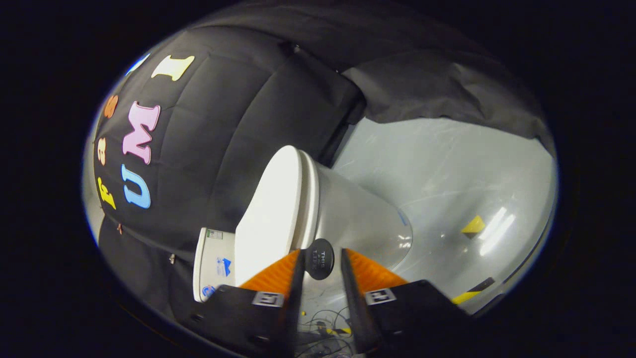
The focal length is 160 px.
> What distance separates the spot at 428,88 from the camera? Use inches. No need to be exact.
Somewhere near 16 in.
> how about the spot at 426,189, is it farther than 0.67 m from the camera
No
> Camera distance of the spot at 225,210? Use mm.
Roughly 869 mm.
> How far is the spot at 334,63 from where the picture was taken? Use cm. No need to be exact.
59 cm or so.
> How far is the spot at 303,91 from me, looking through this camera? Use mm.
701 mm, roughly.
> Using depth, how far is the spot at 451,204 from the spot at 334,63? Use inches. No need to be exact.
Roughly 33 in in a straight line.
